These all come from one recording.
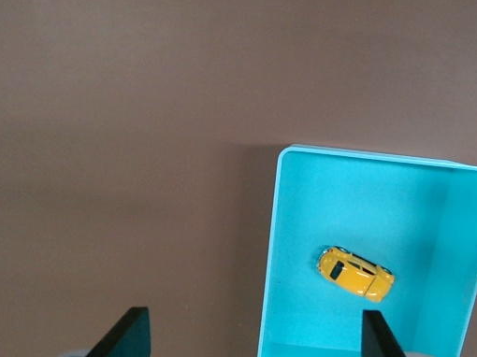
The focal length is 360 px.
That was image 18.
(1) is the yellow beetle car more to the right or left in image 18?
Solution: right
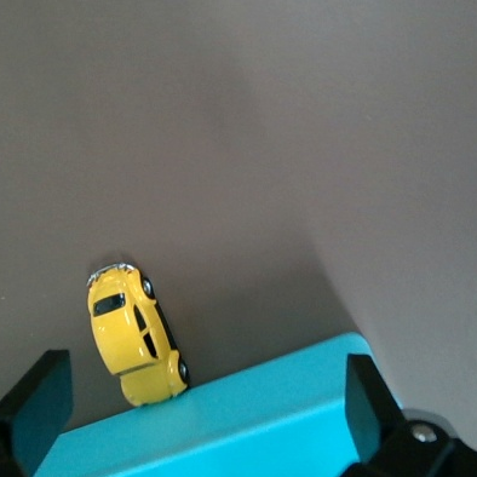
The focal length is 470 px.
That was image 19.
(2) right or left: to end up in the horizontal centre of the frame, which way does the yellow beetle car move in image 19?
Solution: right
